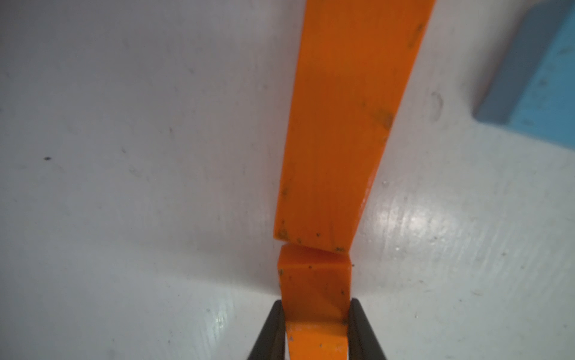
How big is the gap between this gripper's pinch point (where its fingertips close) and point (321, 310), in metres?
0.017

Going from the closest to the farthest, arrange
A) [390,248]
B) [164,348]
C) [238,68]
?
[238,68]
[390,248]
[164,348]

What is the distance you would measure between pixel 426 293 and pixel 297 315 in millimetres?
62

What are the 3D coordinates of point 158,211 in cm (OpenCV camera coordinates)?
(-6.2, 0.8, 8.5)

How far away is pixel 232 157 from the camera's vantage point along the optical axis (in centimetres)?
7.4

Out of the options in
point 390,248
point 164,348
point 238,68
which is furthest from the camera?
point 164,348

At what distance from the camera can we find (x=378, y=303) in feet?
0.329

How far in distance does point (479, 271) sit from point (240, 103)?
11.6cm

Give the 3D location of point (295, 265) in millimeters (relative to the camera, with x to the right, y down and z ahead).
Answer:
(-3, 26, 75)

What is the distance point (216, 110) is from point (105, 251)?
0.284 feet

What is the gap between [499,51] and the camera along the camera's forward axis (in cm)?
5.6

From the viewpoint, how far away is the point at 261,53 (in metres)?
0.061

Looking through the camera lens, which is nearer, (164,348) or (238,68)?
(238,68)

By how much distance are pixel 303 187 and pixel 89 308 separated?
142mm

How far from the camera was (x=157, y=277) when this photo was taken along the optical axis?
100 millimetres

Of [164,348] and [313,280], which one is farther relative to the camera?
[164,348]

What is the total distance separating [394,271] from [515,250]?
48mm

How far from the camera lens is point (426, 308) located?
99mm

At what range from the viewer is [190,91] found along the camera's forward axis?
0.066 meters

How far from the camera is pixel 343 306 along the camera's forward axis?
79mm

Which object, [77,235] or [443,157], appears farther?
[77,235]

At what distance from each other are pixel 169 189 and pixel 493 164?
0.120m

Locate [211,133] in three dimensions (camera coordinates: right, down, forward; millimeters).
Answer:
(-33, -20, 71)

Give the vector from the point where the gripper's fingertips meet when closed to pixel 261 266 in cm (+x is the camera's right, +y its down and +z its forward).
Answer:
(-2.1, -1.7, 0.0)

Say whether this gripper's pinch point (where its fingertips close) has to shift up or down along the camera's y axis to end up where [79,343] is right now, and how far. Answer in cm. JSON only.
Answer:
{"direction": "down", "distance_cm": 3.7}

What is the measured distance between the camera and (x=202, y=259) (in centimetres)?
9.5

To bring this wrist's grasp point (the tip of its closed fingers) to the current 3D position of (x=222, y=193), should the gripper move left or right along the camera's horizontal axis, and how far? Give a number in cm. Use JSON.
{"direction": "left", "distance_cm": 3.3}
